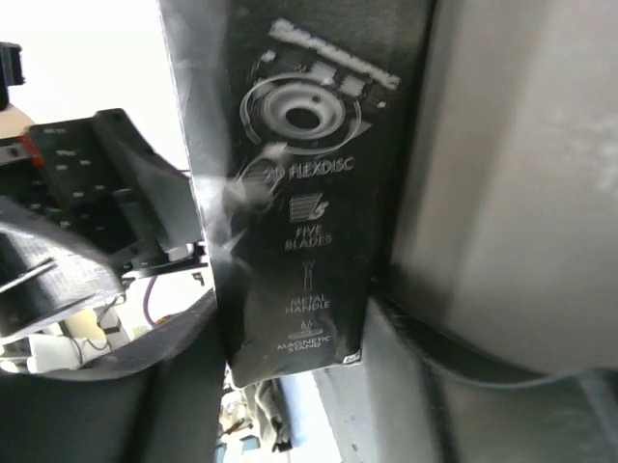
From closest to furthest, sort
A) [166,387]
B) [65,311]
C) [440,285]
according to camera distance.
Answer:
[166,387]
[440,285]
[65,311]

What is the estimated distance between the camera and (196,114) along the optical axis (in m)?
0.07

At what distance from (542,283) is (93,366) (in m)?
0.08

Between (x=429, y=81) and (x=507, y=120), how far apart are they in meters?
0.02

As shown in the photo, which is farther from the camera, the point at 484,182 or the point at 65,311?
the point at 65,311

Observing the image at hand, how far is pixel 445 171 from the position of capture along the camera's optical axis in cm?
8.2

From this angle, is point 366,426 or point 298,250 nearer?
point 298,250

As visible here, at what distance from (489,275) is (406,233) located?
3.3 centimetres

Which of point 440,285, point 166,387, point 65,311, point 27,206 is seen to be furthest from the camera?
point 27,206

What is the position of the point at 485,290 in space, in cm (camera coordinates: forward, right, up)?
(7.8, 3.7, -1.2)

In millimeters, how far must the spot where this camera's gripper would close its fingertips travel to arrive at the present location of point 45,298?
120

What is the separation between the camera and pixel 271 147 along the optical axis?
0.08 meters

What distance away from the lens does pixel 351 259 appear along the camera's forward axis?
0.350ft

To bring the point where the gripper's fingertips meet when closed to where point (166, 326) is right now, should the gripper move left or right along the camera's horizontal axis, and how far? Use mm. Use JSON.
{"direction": "left", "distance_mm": 32}

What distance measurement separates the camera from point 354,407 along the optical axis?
18.6cm

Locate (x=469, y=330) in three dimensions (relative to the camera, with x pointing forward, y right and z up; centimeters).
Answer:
(8.7, 3.7, -2.2)

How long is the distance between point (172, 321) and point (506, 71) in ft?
0.30

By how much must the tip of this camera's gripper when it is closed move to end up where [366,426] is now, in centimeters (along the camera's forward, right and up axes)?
(2.3, 3.0, -6.8)

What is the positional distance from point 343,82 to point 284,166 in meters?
0.02

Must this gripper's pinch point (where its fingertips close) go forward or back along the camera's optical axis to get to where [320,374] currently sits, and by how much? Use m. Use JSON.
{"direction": "forward", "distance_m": 0.093}

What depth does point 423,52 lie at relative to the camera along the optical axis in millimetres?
76

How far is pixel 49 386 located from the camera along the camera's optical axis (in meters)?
0.04

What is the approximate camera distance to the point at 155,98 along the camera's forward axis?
0.58 meters

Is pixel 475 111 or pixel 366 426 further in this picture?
pixel 366 426

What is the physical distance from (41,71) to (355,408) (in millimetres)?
609

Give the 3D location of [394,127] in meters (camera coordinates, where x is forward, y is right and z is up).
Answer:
(0.085, 0.019, 0.024)

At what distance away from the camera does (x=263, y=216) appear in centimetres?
9.2
